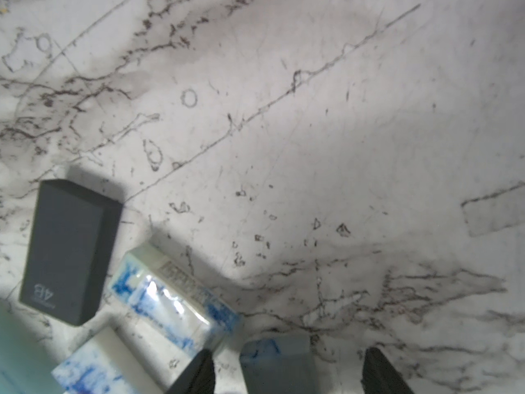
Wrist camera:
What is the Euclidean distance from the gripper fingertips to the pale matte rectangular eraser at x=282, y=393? 1.1 centimeters away.
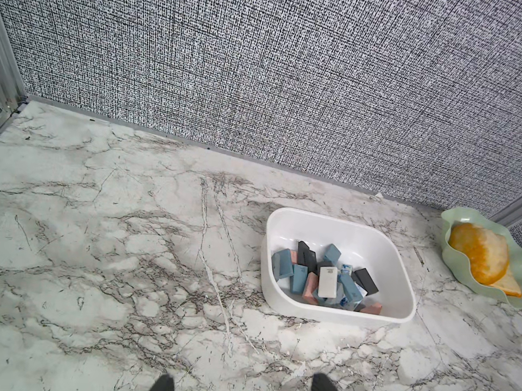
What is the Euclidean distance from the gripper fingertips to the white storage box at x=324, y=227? 40.7 centimeters away.
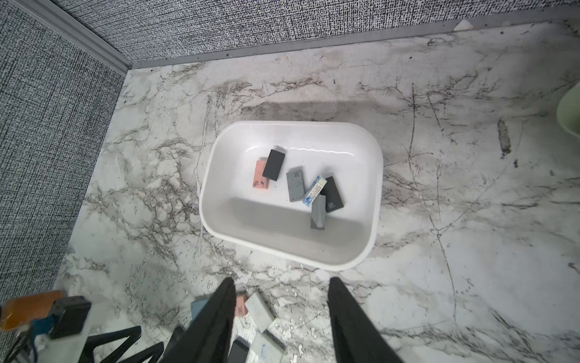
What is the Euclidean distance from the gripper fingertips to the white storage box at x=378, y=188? 17.1 centimeters away.
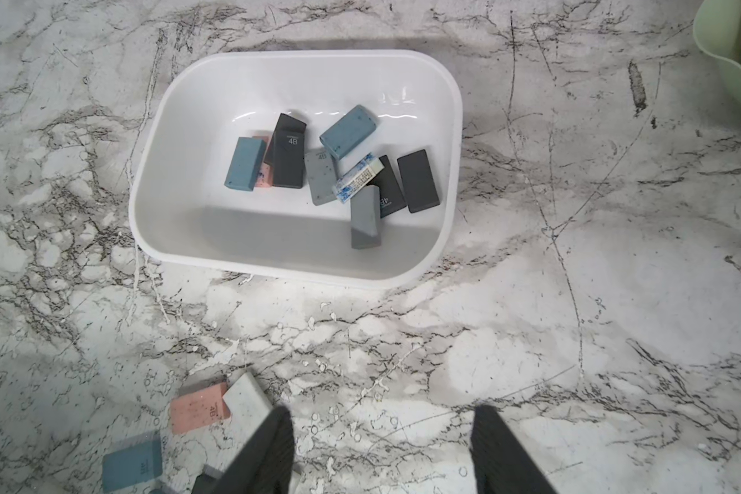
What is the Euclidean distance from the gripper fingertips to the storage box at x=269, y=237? 25.9 centimeters away.
